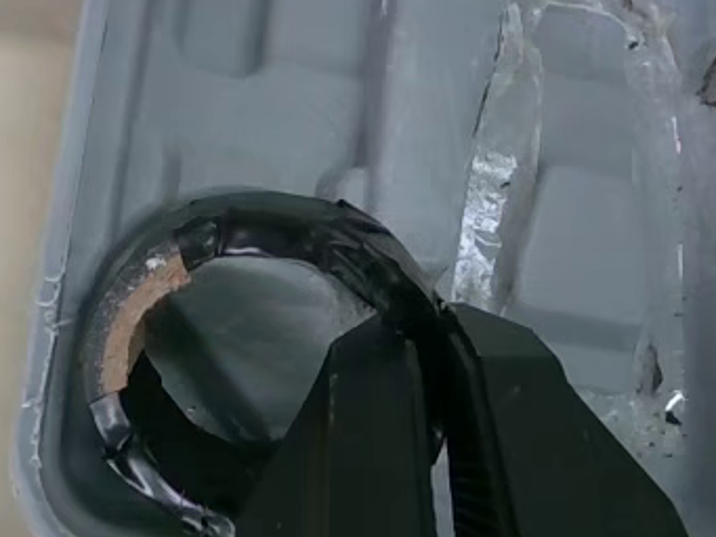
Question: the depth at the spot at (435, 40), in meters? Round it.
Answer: That's 0.14 m.

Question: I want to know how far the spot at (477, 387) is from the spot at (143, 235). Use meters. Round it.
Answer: roughly 0.06 m

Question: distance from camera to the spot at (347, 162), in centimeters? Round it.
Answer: I'd say 14 cm.

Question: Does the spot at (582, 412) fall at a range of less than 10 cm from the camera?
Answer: Yes

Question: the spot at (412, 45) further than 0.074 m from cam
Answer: Yes

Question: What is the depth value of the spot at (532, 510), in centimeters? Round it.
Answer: Maybe 6 cm.

